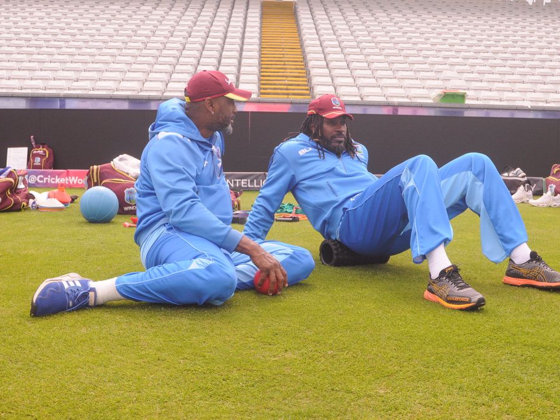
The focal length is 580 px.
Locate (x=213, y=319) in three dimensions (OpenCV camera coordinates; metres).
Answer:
(-0.26, 0.43, 2.32)

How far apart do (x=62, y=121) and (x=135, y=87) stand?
7.48ft

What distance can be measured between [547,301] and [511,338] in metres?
0.62

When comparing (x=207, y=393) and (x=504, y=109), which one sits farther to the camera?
(x=504, y=109)

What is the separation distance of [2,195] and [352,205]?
4163mm

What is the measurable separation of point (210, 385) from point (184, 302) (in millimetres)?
782

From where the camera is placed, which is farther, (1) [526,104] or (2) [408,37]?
(2) [408,37]

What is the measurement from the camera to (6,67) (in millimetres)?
12190

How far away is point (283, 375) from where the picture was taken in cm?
176

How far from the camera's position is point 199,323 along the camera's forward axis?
2255 millimetres

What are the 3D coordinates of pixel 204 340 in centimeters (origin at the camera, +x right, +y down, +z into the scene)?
(-27, 46, 207)

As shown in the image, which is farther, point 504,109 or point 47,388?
point 504,109

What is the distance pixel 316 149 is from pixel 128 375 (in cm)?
192

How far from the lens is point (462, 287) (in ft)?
8.03

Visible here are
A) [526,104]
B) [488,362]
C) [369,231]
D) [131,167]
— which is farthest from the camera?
[526,104]

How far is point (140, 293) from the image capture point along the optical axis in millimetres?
2391

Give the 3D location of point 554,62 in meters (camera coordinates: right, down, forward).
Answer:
(6.71, -3.61, 14.04)

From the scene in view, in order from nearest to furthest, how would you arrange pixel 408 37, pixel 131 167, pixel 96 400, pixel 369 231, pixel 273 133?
pixel 96 400 < pixel 369 231 < pixel 131 167 < pixel 273 133 < pixel 408 37

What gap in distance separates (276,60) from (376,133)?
19.9 ft

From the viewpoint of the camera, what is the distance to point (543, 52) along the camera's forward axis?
1473 cm

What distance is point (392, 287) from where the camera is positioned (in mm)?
2905

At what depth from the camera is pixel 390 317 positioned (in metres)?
2.34

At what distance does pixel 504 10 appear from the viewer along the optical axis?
62.8 ft
